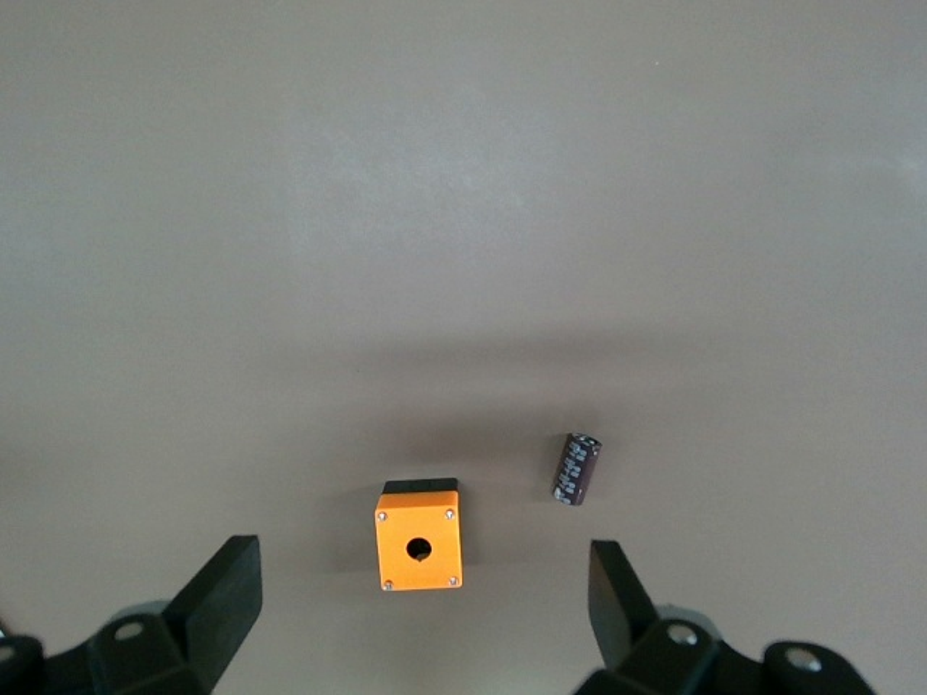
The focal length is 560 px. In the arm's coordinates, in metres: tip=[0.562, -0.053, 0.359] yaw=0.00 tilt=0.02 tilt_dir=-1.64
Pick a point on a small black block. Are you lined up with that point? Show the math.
Small black block: at (578, 469)
Where the gripper would land: (452, 359)
Gap right in the picture ≈ 0.117 m
Gap up in the picture ≈ -0.103 m
Picture right, in the arm's axes = (cos(yaw), sin(yaw)) = (cos(0.00), sin(0.00)) = (1.000, 0.000)
Picture up, in the arm's axes = (-sin(yaw), cos(yaw)) = (0.000, 1.000)
Move = gap right × picture right + gap up × picture up = 0.117 × (1.000, 0.000) + (-0.103) × (0.000, 1.000) = (0.117, -0.103) m
Goal = tip + move = (0.562, -0.053) + (0.117, -0.103) = (0.679, -0.156) m
Length of the move = √(0.117² + (-0.103)²) = 0.156 m
Lined up (within 0.02 m)? 0.156 ≥ 0.02, so no
